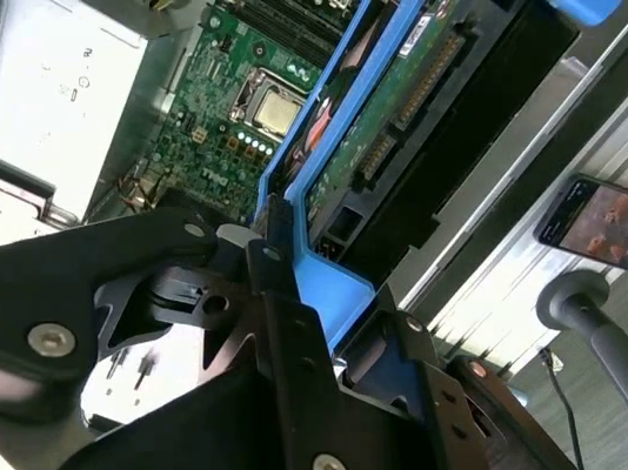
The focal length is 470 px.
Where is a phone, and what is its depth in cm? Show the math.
Location: (598, 220)
Opposite edges: (596, 259), (619, 187)
Apparent size = sqrt((619 - 596)^2 + (259 - 187)^2) = 76 px
Actual size ≈ 8.0 cm
Depth = focal length * actual size / apparent size = 470 * 8.0 / 76 = 49.5 cm
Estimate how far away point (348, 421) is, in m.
0.07
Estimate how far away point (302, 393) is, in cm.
7.5
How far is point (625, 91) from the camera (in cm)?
26.5
